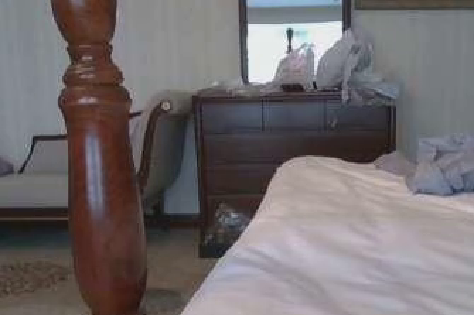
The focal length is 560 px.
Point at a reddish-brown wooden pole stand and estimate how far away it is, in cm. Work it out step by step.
Location: (105, 201)
Opposite edges: (65, 121), (128, 114)
Size in the image = sqrt((128 - 65)**2 + (121 - 114)**2) = 63 px
Real size ~ 7.8 cm
Distance from the camera = focal length * real size / size in the image = 560 * 7.8 / 63 = 69.3 cm
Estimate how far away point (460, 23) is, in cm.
353.3
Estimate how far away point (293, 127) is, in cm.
322.6
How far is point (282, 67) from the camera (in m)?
3.340
